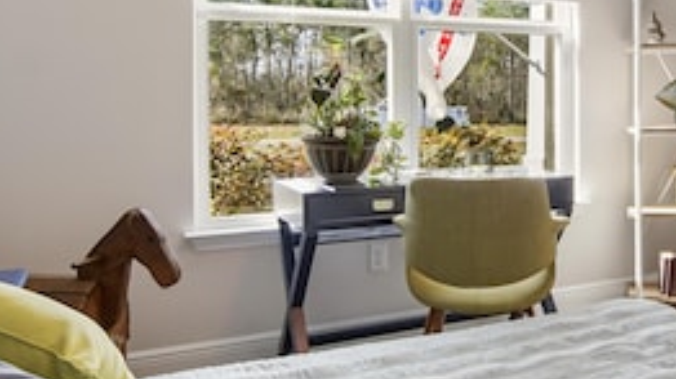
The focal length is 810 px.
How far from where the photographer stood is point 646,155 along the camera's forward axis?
4.07 meters

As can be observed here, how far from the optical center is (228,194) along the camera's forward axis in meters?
3.57

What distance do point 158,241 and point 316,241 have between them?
74cm

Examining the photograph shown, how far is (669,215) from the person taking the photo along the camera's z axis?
365cm

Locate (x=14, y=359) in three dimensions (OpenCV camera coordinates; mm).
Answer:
(-482, 255, 1457)

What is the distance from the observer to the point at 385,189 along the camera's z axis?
127 inches

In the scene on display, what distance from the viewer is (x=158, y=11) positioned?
10.7 ft

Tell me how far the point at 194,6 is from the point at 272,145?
2.16 feet

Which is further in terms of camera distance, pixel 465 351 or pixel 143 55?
pixel 143 55

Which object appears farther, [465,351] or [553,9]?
[553,9]

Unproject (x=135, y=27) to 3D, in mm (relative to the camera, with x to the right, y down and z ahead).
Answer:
(-736, -624, 3255)

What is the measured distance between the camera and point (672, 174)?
13.2ft

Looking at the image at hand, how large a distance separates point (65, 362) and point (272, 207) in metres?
2.15

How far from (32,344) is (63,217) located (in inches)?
73.1

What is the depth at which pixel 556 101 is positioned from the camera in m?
3.96

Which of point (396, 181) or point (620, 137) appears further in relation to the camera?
point (620, 137)

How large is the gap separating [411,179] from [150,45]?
1.11 meters

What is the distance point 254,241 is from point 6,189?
2.89 feet

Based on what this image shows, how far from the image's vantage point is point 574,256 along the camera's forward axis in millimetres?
3991

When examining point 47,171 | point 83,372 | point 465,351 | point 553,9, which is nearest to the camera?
point 83,372

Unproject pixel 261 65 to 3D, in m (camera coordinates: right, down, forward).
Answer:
(-0.30, -0.53, 3.54)

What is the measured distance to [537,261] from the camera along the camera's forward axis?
2.99 meters

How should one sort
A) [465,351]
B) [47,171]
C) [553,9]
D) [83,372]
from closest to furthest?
[83,372], [465,351], [47,171], [553,9]
